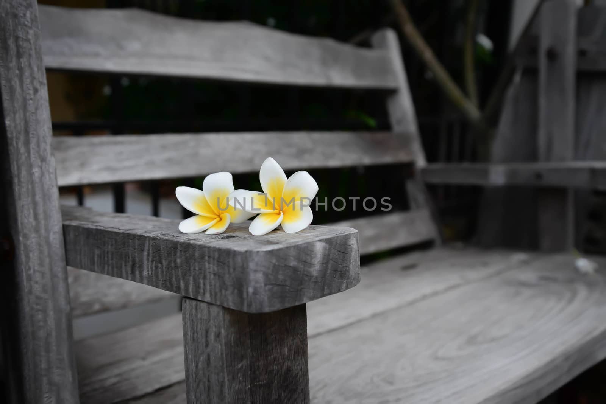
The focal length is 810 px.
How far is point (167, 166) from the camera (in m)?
1.215
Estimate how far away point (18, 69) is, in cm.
86.8
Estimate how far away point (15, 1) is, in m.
0.866
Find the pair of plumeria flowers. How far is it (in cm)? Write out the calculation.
Position in the image: (250, 203)
Edge pixels: (183, 207), (314, 196)
Size in the image = √((314 - 183)² + (207 - 196)²) = 131 px
Physical size ≈ 13.3 cm
Distance = focal length × physical size / size in the image = 810 × 13.3 / 131 = 82.2 cm
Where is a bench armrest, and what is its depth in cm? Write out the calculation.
Position in the image: (214, 259)
Edge pixels: (66, 242), (359, 276)
Size in the image = √((359 - 66)² + (276 - 242)²) = 295 px
Physical size ≈ 28.6 cm
Distance = focal length × physical size / size in the image = 810 × 28.6 / 295 = 78.5 cm
